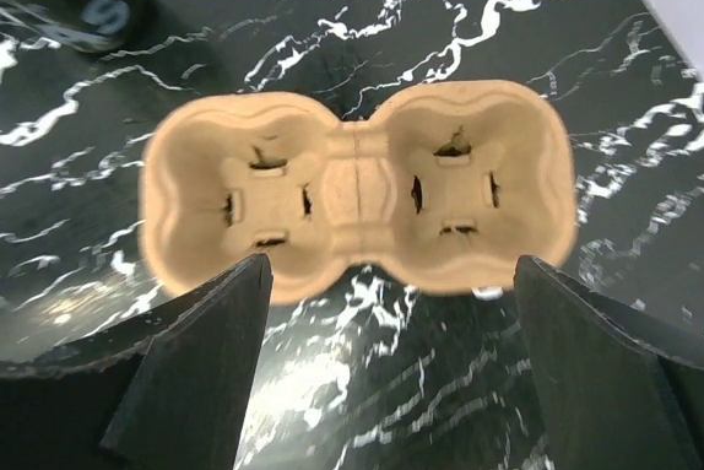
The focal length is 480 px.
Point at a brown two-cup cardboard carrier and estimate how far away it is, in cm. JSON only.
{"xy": [437, 189], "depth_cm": 28.2}
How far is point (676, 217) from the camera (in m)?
0.321
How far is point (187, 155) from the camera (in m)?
0.249
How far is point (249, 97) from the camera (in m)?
0.241
